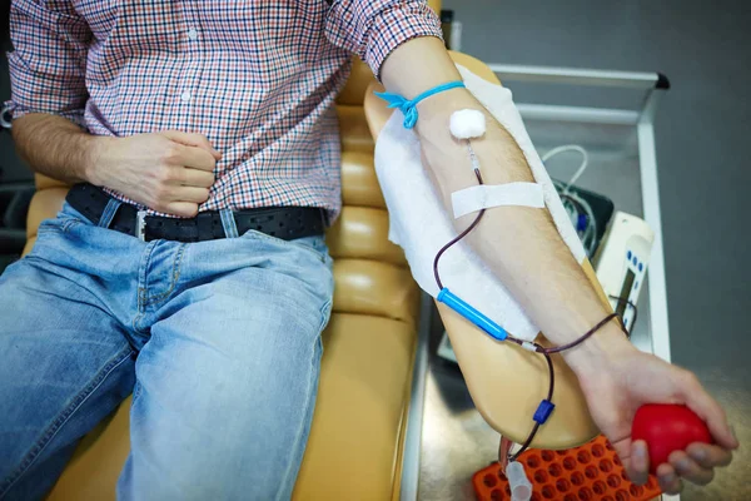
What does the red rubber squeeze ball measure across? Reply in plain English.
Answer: 5.7 cm or so.
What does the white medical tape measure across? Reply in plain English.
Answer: 2.0 cm or so.
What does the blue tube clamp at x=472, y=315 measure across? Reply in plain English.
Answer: 1.1 cm or so.
